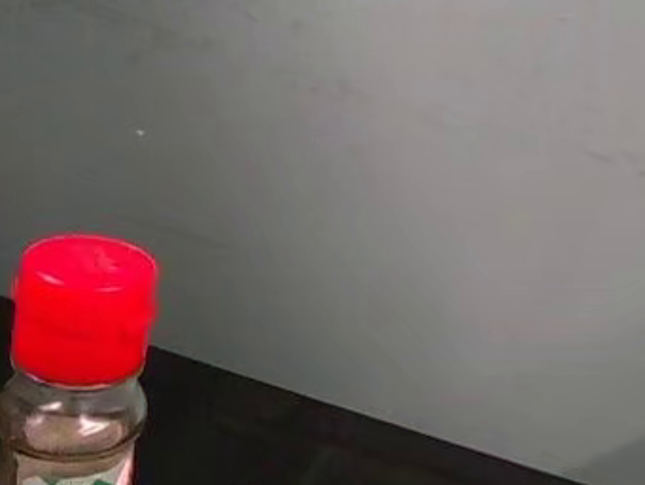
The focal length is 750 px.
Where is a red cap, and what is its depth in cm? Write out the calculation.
Location: (84, 287)
Edges: (81, 385), (86, 236)
Size in the image = √((86 − 81)² + (385 − 236)²) = 149 px
Physical size ≈ 3.5 cm
Depth = focal length × physical size ÷ size in the image = 750 × 3.5 ÷ 149 = 17.6 cm
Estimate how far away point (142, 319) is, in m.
0.176
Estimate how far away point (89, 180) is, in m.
0.786
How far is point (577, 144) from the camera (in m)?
0.691
